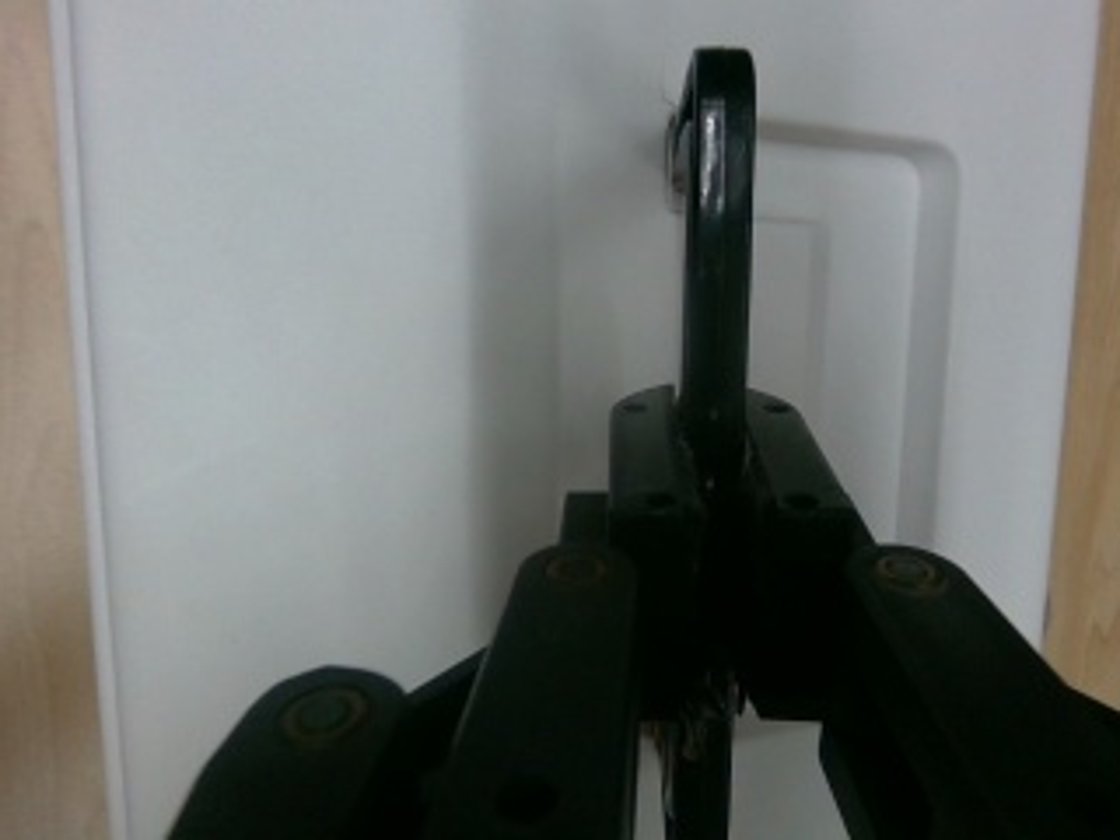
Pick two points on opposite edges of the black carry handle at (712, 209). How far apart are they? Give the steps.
Actual span ≈ 4.9 cm
Opposite edges: (712, 50), (712, 484)
Span in the image = 484 - 50 = 434 px
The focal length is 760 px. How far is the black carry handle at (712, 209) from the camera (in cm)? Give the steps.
Distance from the camera = focal length · actual span / span in the image = 760 · 4.9 / 434 = 8.6 cm
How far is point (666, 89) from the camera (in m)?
0.282
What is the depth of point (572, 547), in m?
0.078
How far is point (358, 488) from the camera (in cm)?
26.5
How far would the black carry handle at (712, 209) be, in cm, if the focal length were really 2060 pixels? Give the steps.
Distance from the camera = focal length · actual span / span in the image = 2060 · 4.9 / 434 = 23.3 cm
